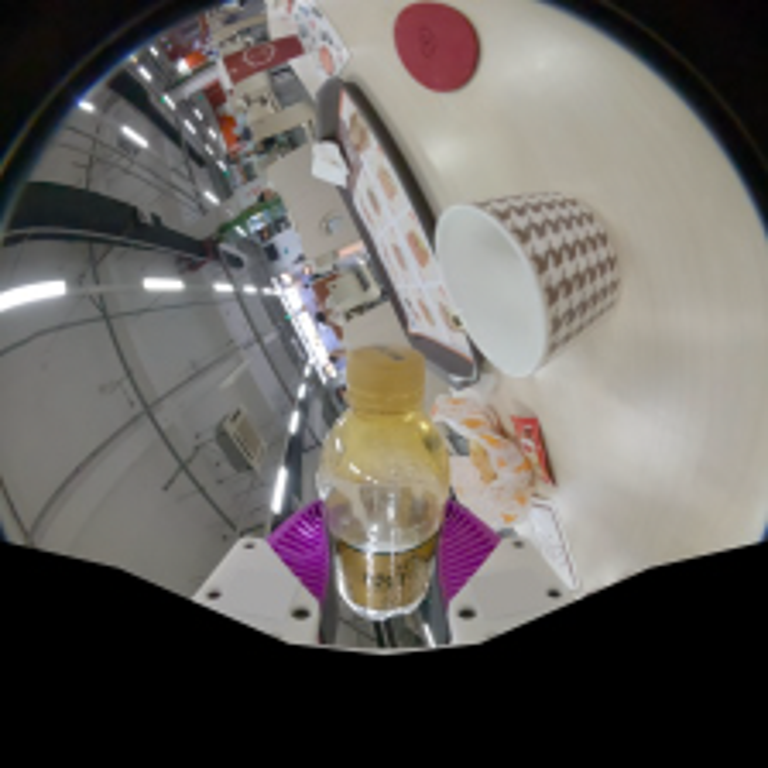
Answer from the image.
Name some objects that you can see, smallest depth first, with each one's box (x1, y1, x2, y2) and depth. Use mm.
1. patterned paper cup: [435, 192, 621, 377], 126 mm
2. red sauce packet: [511, 415, 555, 483], 256 mm
3. crumpled food wrapper: [432, 394, 535, 528], 295 mm
4. white napkin: [312, 141, 350, 185], 384 mm

